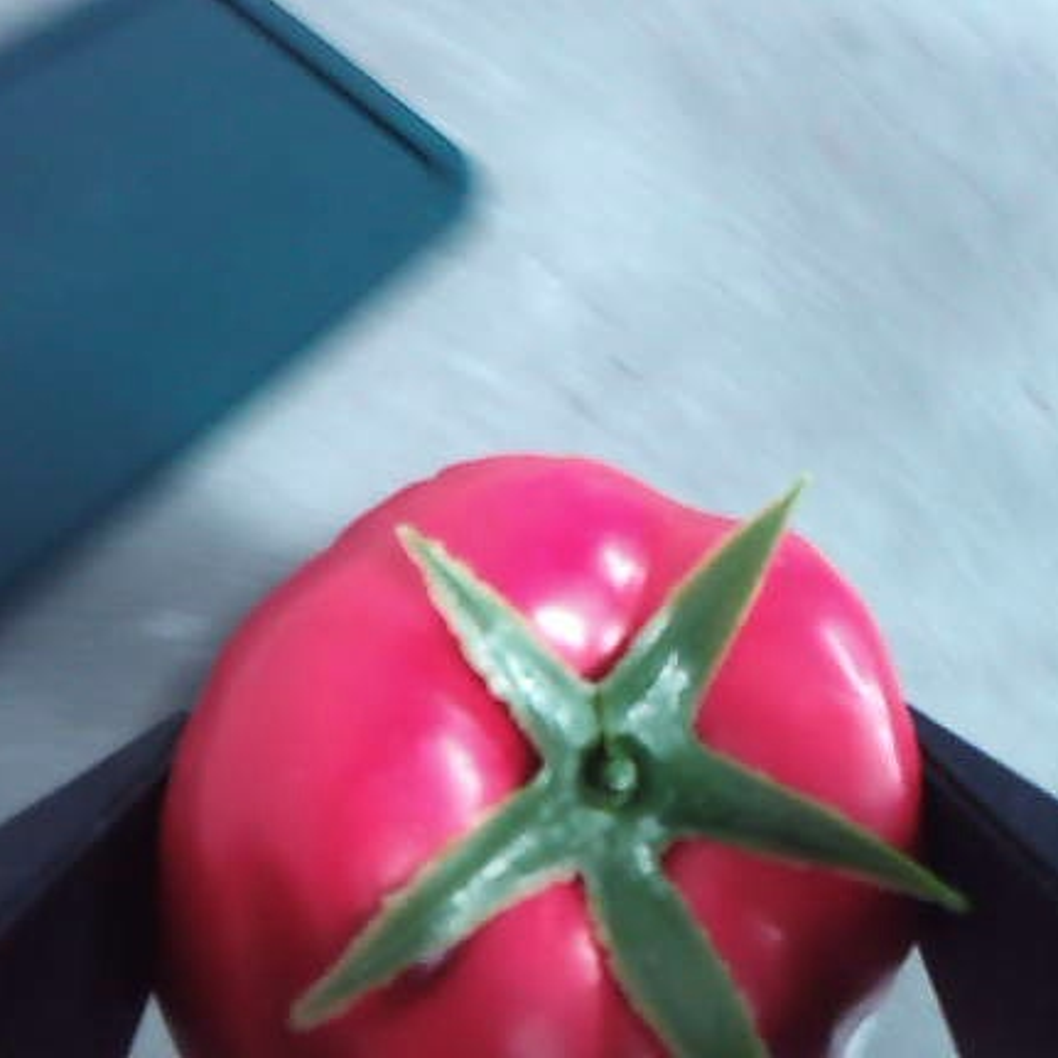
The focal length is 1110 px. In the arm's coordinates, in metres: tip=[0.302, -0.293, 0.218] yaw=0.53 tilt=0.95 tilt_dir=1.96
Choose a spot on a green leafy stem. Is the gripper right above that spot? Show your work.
Green leafy stem: at (605, 772)
Going straight down, the gripper lands at: (552, 737)
Offset right in the picture: about 0.001 m
Offset up in the picture: about -0.010 m
Picture right, in the arm's axes = (cos(yaw), sin(yaw)) = (cos(0.53), sin(0.53)) = (0.863, 0.506)
Picture up, in the arm's axes = (-sin(yaw), cos(yaw)) = (-0.506, 0.863)
Move = offset right * picture right + offset up * picture up = 0.001 * (0.863, 0.506) + (-0.010) * (-0.506, 0.863) = (0.006, -0.008) m
Target = tip + move = (0.302, -0.293) + (0.006, -0.008) = (0.308, -0.301) m
Distance to move = sqrt(0.006^2 + (-0.008)^2) = 0.010 m
Lined up (within 0.02 m)? 0.010 < 0.02, so yes
